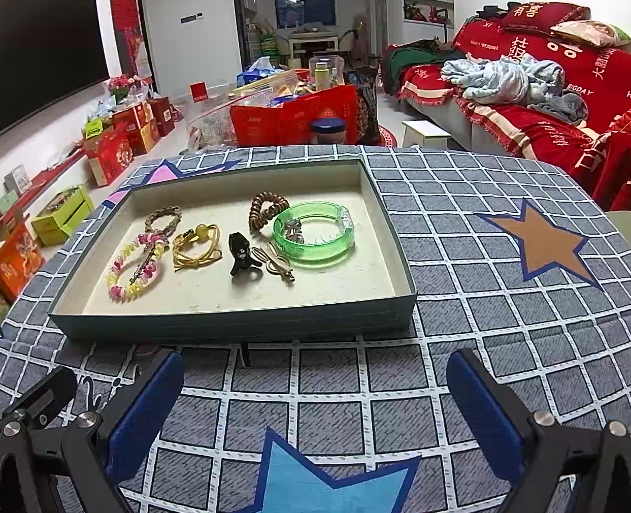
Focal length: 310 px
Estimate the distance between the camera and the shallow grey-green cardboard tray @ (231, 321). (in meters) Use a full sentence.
The camera's distance to the shallow grey-green cardboard tray @ (231, 321) comes out to 0.188 metres.

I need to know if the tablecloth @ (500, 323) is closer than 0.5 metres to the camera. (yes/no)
yes

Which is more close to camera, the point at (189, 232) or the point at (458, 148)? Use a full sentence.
Looking at the point at (189, 232) and the point at (458, 148), the camera sits closer to the point at (189, 232).

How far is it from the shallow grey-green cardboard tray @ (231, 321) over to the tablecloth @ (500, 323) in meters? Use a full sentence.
Measured in 3D, the distance from the shallow grey-green cardboard tray @ (231, 321) to the tablecloth @ (500, 323) is 0.192 metres.

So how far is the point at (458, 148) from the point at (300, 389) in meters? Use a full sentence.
Going straight from the point at (458, 148) to the point at (300, 389) covers 1.798 metres.

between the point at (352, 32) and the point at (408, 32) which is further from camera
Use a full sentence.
In this photo, of the point at (352, 32) and the point at (408, 32), the more distant one is the point at (352, 32).

